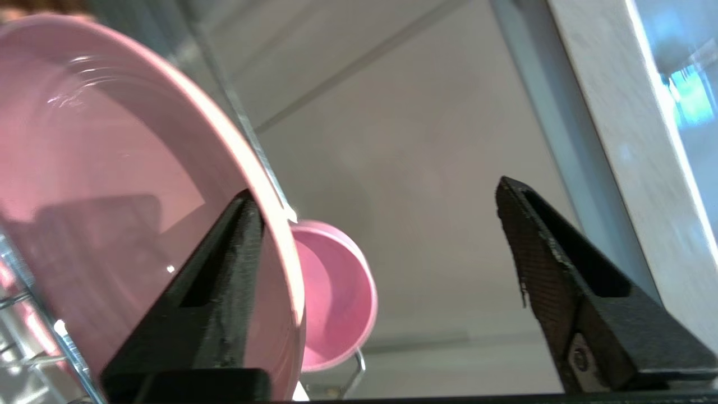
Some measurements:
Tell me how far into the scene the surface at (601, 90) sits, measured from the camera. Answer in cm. 25.8 cm
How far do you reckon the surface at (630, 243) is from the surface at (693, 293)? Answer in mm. 55 mm
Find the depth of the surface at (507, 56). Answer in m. 0.289 m
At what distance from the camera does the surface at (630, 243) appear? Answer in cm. 30.3 cm
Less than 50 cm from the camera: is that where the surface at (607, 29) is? yes
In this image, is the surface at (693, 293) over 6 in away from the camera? yes
